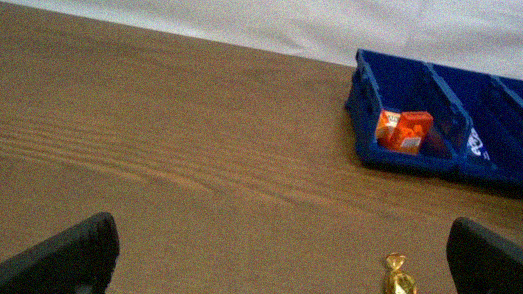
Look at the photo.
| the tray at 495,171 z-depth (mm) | 378 |
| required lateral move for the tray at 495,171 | right |
